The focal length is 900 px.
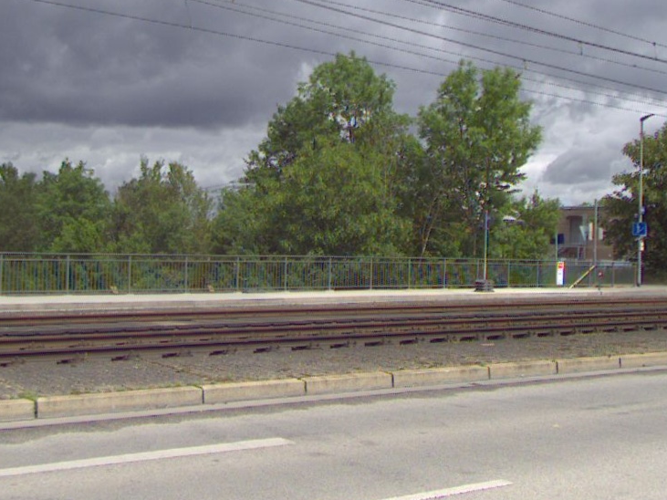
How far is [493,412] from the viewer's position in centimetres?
891

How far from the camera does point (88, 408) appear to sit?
326 inches

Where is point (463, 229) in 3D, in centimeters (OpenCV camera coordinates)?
(568, -89, 4186)

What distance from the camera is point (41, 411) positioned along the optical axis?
7998 millimetres

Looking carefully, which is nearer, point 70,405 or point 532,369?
point 70,405

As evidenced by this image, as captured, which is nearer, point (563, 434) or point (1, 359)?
point (563, 434)

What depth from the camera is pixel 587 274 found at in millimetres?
48791

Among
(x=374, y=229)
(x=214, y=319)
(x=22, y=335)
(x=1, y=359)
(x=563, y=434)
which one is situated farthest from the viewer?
(x=374, y=229)

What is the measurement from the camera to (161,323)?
1474 centimetres

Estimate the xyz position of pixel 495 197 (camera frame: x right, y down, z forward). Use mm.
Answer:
(7262, -2337, 43009)

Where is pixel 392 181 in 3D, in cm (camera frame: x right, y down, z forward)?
(272, -316, 4376)

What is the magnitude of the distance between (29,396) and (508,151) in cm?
3637

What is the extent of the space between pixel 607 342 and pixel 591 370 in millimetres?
2221

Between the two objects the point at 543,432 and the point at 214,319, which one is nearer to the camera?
the point at 543,432

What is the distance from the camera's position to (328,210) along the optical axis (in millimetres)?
38113

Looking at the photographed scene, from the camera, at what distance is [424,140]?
44110 millimetres

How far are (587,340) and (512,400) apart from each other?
5.33 metres

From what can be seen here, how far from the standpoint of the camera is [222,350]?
1133cm

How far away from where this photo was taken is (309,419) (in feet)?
27.3

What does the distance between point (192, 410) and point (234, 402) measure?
100 cm

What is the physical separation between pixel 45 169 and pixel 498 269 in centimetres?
3876

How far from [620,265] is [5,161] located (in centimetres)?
5026

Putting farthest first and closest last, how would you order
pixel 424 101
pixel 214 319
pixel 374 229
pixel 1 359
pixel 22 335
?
pixel 424 101 → pixel 374 229 → pixel 214 319 → pixel 22 335 → pixel 1 359
